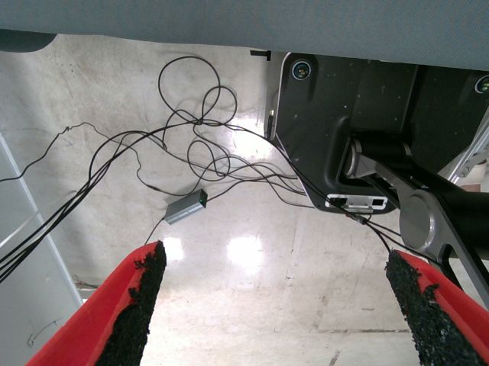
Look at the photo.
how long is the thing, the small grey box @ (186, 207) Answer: 0.23m
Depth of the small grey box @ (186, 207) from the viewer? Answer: 1.34m
